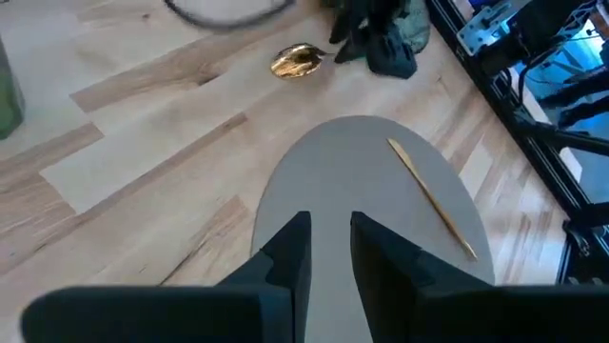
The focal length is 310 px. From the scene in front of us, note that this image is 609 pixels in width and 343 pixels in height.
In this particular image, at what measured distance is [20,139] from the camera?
23.7cm

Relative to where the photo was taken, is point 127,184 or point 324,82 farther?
point 324,82

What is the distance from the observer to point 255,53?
368 mm

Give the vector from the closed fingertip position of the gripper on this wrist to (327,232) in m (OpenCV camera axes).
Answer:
(0.014, 0.045, 0.238)

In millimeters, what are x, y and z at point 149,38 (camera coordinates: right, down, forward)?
(-159, -138, 310)

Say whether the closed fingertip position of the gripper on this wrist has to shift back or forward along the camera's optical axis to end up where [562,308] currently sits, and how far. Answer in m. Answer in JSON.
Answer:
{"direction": "back", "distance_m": 0.074}

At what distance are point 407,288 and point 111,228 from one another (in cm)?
25.8

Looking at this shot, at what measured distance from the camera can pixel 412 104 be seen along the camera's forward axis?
48.8 cm

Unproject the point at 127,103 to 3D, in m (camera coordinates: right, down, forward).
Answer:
(-0.165, -0.066, 0.282)

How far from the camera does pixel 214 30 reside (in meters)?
0.350

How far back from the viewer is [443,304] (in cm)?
5.4

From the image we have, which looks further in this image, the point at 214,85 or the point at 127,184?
the point at 214,85

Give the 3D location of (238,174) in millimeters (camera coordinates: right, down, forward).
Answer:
(-70, 0, 316)

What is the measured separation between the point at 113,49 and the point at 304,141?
0.693 ft

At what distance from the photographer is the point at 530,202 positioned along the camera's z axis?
23.06 inches

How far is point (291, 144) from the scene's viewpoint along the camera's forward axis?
357 mm

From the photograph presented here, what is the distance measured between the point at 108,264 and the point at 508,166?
0.646 metres

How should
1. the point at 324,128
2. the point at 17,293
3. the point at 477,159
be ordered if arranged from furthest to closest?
the point at 477,159 → the point at 324,128 → the point at 17,293

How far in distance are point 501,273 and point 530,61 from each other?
1.184 ft

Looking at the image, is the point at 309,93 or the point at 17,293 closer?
the point at 17,293

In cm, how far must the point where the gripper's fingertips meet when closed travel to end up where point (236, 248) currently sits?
20.6

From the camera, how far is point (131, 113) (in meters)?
0.281

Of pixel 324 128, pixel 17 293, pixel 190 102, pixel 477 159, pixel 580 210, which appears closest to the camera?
pixel 17 293

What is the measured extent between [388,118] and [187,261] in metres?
0.330

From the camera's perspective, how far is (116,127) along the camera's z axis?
0.892 ft

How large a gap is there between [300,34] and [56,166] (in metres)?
0.314

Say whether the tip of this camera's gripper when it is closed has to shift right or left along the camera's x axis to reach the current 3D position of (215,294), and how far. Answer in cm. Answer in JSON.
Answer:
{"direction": "left", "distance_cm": 2.1}
